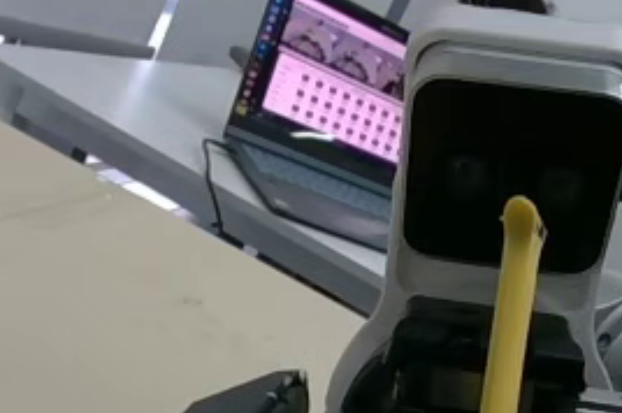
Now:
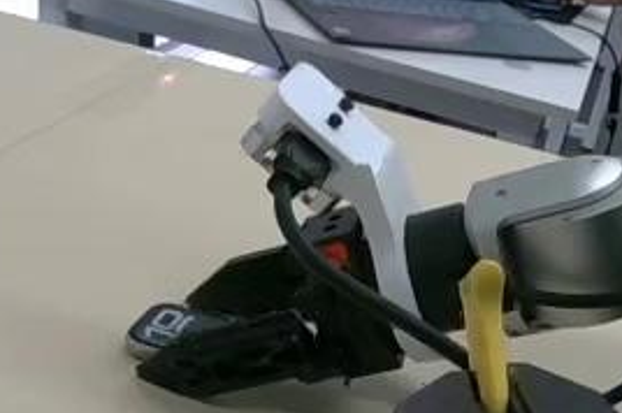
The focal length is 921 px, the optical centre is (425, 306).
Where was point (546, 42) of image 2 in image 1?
hidden
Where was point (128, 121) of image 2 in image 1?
[62, 240]
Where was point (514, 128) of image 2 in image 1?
hidden
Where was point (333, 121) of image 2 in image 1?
moved
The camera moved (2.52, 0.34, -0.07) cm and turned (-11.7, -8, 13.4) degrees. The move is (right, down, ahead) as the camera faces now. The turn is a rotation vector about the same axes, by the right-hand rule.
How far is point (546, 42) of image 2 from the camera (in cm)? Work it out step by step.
In image 1: hidden, so can't triangulate
Estimated depth ≈ 112.7 cm
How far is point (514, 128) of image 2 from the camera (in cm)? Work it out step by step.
In image 1: hidden, so can't triangulate
Estimated depth ≈ 96.9 cm
